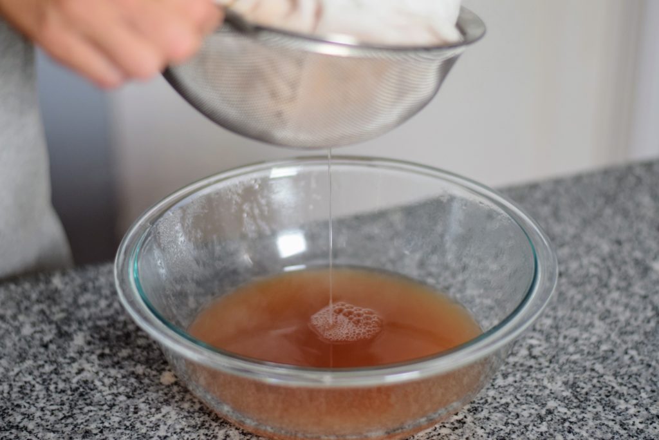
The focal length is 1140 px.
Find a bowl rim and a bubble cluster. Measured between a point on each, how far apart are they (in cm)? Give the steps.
Bowl rim: pixel (338, 377), depth ≈ 60.1 cm
Bubble cluster: pixel (345, 323), depth ≈ 74.1 cm
Difference across the image ≈ 1.6 cm
Depth difference = 74.1 − 60.1 = 14.0 cm
Distance = √(difference across the image² + depth difference²) = √(1.6² + 14.0²) = 14.1 cm
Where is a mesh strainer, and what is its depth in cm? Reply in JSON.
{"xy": [311, 82], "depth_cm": 65.7}
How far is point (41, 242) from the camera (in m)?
0.924
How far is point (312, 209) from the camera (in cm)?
84.9
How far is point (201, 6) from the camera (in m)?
0.590
